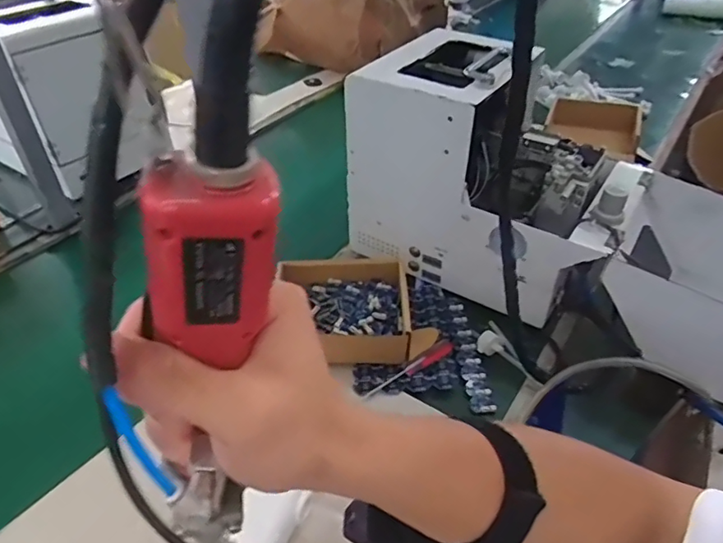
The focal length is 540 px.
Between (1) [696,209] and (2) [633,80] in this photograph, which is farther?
(2) [633,80]

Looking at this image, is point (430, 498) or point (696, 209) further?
point (696, 209)

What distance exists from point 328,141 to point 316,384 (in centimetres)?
111.8

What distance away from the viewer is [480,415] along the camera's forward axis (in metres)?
0.600

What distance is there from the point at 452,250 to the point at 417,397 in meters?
0.198

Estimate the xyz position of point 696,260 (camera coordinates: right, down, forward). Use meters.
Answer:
(0.474, -0.015, 0.756)

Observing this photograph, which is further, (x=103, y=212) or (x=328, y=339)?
(x=328, y=339)

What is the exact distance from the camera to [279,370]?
0.205 m

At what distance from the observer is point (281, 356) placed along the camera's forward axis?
208 mm

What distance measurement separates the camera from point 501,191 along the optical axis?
71.4cm

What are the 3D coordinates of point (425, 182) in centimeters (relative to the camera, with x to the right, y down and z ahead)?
(7.8, -10.7, 65.2)

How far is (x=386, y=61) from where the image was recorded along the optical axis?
2.099ft

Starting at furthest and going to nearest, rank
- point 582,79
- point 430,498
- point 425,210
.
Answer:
point 582,79 > point 425,210 > point 430,498

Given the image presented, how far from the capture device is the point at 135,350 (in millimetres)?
186

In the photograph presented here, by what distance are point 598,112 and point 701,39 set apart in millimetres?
1509

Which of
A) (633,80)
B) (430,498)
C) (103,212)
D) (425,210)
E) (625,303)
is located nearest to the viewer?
(103,212)

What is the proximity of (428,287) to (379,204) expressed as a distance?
0.130m

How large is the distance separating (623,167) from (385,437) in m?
0.628

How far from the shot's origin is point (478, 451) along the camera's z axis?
10.94 inches

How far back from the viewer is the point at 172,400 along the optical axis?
184 millimetres

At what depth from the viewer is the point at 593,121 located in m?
1.152

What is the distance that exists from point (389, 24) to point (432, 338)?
0.910m

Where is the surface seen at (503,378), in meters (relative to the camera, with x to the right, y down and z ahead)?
(0.169, 0.127, 0.638)
